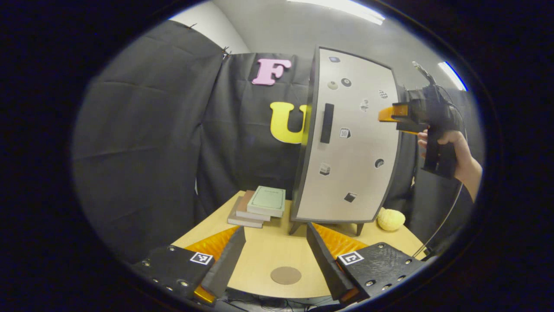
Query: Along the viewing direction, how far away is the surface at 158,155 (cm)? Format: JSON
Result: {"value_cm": 55.6}
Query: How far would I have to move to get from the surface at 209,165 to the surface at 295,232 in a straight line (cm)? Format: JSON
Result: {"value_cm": 77.4}
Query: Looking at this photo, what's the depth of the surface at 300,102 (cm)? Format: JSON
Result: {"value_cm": 91.0}
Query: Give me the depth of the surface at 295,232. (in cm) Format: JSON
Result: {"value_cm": 56.5}
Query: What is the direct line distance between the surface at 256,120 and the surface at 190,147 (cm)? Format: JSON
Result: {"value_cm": 51.2}
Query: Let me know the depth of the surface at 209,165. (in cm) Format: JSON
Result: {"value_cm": 93.5}
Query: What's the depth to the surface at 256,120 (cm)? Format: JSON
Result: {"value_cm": 92.6}
